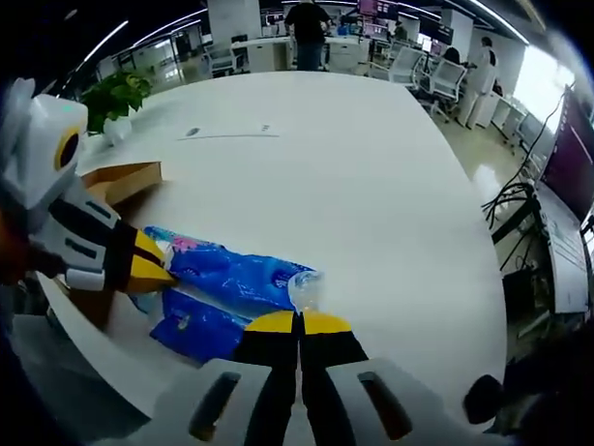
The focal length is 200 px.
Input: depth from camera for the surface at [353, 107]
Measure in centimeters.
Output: Approx. 49.8 cm.
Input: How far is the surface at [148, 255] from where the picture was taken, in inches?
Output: Approx. 5.3 in.
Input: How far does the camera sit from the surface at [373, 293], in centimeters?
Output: Approx. 22.4 cm.
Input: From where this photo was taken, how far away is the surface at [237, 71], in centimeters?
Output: Approx. 248.7 cm.
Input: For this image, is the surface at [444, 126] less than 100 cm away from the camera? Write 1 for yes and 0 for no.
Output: 0
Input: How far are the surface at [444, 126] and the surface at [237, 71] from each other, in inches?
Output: Approx. 125.8 in.
